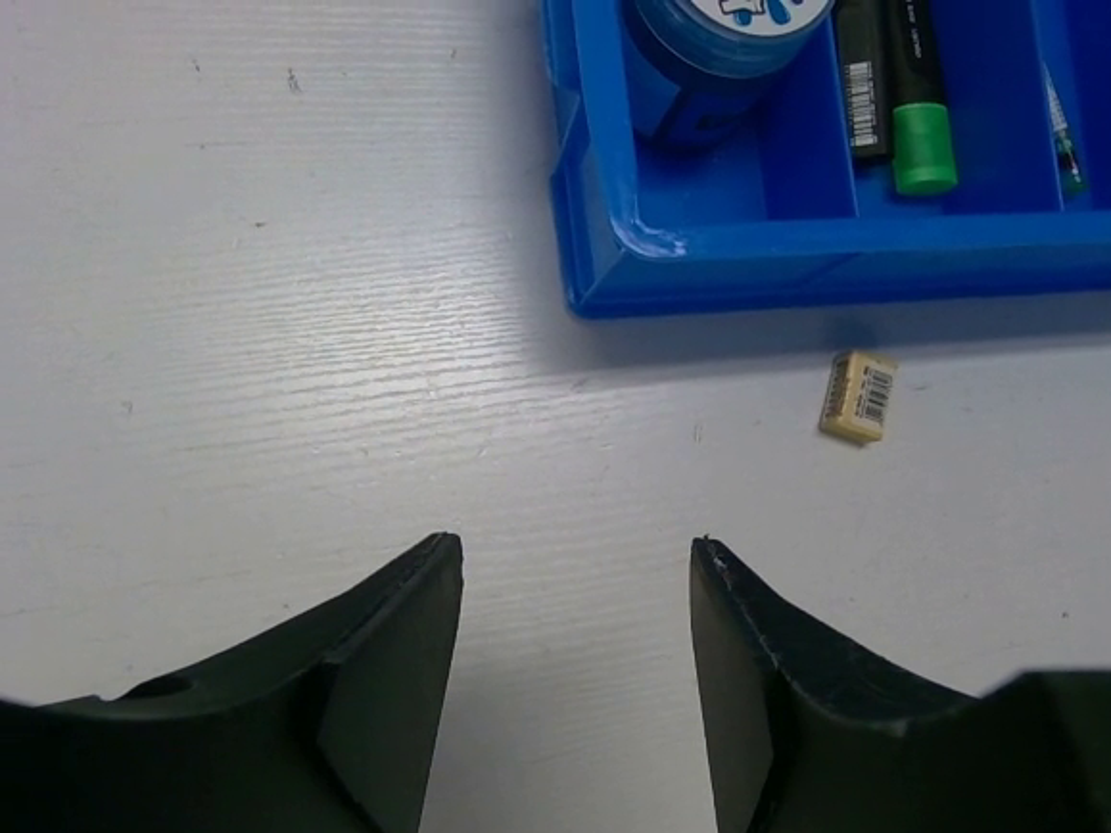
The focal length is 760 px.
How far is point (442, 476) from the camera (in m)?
0.267
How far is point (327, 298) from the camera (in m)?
0.261
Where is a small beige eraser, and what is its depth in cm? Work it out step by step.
Position in the image: (858, 396)
Opposite edges: (848, 440), (867, 354)
Size in the image = √((867 − 848)² + (440 − 354)²) = 88 px
Real size ≈ 3.5 cm
Depth = focal length × real size ÷ size in the image = 760 × 3.5 ÷ 88 = 30.2 cm
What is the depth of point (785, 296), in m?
0.291
